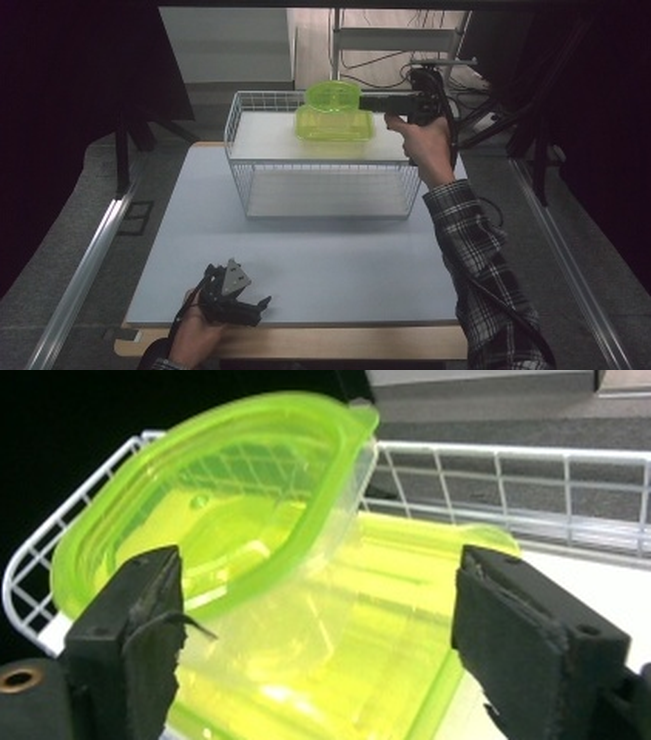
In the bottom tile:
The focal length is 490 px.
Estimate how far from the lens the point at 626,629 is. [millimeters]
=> 190
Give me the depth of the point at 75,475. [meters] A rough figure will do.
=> 1.11
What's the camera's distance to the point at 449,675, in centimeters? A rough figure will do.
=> 15
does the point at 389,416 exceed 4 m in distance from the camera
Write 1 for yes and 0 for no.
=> 0
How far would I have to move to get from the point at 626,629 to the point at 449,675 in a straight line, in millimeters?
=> 85
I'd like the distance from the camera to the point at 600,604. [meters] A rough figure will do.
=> 0.20
